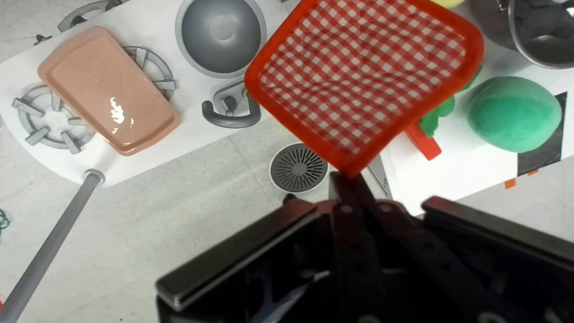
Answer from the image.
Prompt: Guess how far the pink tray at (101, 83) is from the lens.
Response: 622 mm

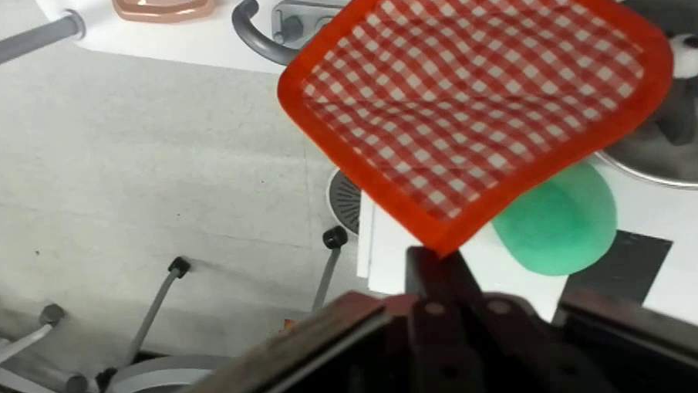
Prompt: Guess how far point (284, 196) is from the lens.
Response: 1433 mm

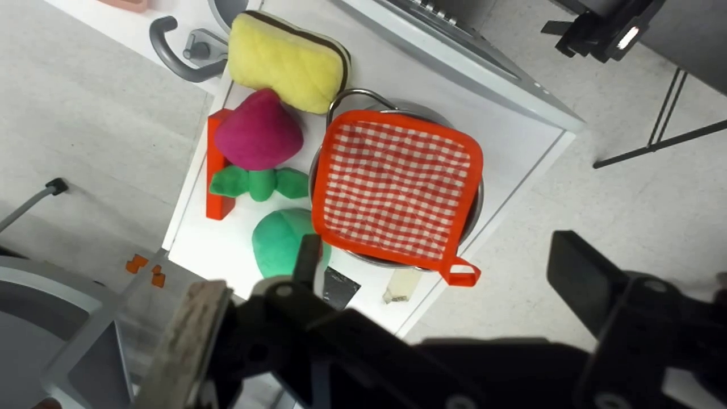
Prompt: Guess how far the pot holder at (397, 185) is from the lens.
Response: 290 mm

